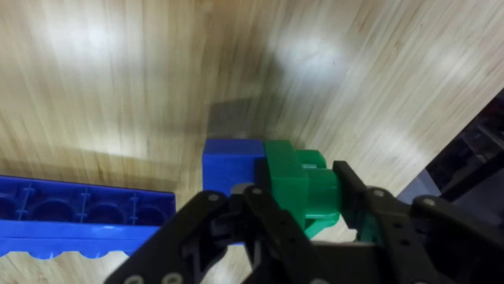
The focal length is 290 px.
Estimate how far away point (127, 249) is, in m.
0.20
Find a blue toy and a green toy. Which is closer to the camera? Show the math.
Blue toy: at (93, 220), depth ≈ 18.1 cm
Green toy: at (305, 184), depth ≈ 14.2 cm
Compare the depths: 14.2 < 18.1
Closer to the camera: green toy
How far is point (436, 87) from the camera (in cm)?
20.9
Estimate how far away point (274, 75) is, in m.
0.17
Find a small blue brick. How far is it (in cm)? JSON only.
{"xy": [231, 155], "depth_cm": 16.4}
